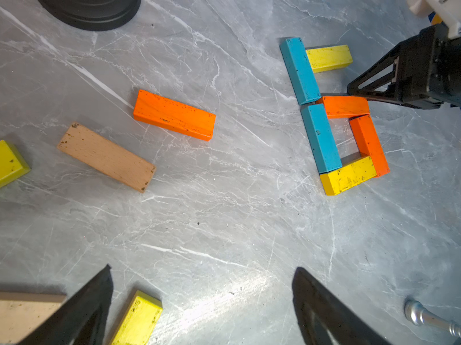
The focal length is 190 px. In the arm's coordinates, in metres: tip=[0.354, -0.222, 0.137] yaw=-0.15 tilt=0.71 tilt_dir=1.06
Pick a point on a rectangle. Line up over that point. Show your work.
Rectangle: pixel (82, 144)
Going straight down, the gripper lands at: (172, 241)
Gap right in the image ≈ -0.089 m
Gap up in the image ≈ 0.089 m
Image right, in the arm's axes = (cos(yaw), sin(yaw)) = (cos(-0.15), sin(-0.15)) = (0.989, -0.149)
Image up, in the arm's axes = (-sin(yaw), cos(yaw)) = (0.149, 0.989)
Move = gap right * image right + gap up * image up = -0.089 * (0.989, -0.149) + 0.089 * (0.149, 0.989) = (-0.075, 0.101) m
Goal = tip + move = (0.354, -0.222) + (-0.075, 0.101) = (0.279, -0.121) m
Distance to move = sqrt((-0.075)^2 + 0.101^2) = 0.126 m
Lined up already (within 0.02 m)? 0.126 >= 0.02, so no
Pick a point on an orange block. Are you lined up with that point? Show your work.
Orange block: pixel (157, 110)
Going straight down, the gripper lands at: (172, 241)
Gap right in the image ≈ -0.022 m
Gap up in the image ≈ 0.129 m
Image right, in the arm's axes = (cos(yaw), sin(yaw)) = (cos(-0.15), sin(-0.15)) = (0.989, -0.149)
Image up, in the arm's axes = (-sin(yaw), cos(yaw)) = (0.149, 0.989)
Move = gap right * image right + gap up * image up = -0.022 * (0.989, -0.149) + 0.129 * (0.149, 0.989) = (-0.003, 0.131) m
Goal = tip + move = (0.354, -0.222) + (-0.003, 0.131) = (0.351, -0.091) m
Distance to move = sqrt((-0.003)^2 + 0.131^2) = 0.131 m
Lined up (within 0.02 m)? 0.131 >= 0.02, so no
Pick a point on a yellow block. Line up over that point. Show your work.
Yellow block: pixel (345, 177)
Going straight down, the gripper lands at: (172, 241)
Gap right in the image ≈ 0.235 m
Gap up in the image ≈ 0.071 m
Image right, in the arm's axes = (cos(yaw), sin(yaw)) = (cos(-0.15), sin(-0.15)) = (0.989, -0.149)
Image up, in the arm's axes = (-sin(yaw), cos(yaw)) = (0.149, 0.989)
Move = gap right * image right + gap up * image up = 0.235 * (0.989, -0.149) + 0.071 * (0.149, 0.989) = (0.243, 0.035) m
Goal = tip + move = (0.354, -0.222) + (0.243, 0.035) = (0.597, -0.187) m
Distance to move = sqrt(0.243^2 + 0.035^2) = 0.246 m
Lined up already (within 0.02 m)? 0.246 >= 0.02, so no
